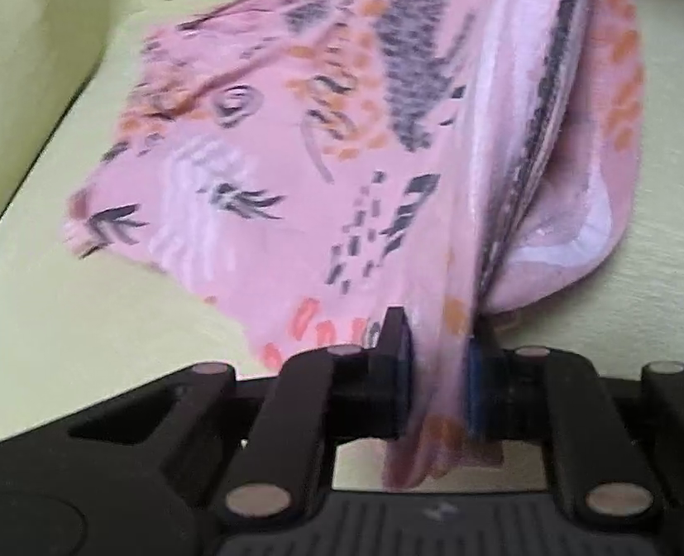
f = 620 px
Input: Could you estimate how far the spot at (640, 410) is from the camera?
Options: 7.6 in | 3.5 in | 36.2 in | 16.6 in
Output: 3.5 in
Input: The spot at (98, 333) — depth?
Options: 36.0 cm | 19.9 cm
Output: 36.0 cm
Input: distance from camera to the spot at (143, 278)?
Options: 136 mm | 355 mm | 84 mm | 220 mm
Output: 355 mm
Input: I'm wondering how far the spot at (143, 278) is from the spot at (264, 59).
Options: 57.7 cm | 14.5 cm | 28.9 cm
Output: 14.5 cm
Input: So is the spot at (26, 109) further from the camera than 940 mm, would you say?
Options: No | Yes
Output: No
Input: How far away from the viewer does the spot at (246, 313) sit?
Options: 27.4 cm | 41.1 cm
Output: 27.4 cm
